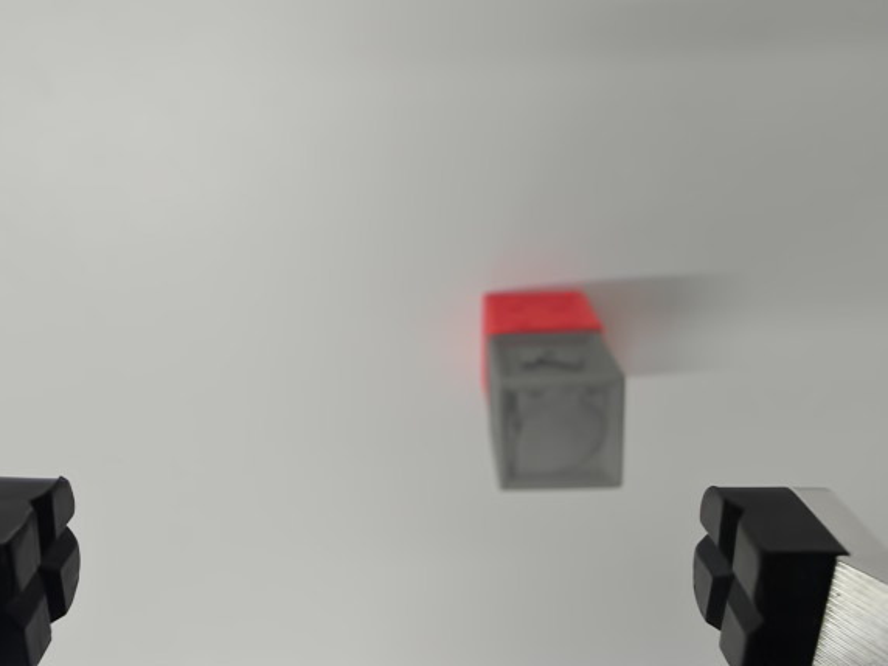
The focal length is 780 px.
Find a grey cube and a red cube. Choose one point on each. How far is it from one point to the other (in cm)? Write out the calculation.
Grey cube: at (558, 419), depth ≈ 33.9 cm
Red cube: at (539, 312), depth ≈ 40.8 cm
Offset across the image ≈ 4.5 cm
Depth offset = 40.8 - 33.9 = 6.9 cm
Straight-line distance = sqrt(offset across the image^2 + depth offset^2) = sqrt(4.5^2 + 6.9^2) = 8.2 cm
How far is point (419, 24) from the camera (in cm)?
38.6
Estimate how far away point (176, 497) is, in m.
0.47
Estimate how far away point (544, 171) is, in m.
0.41
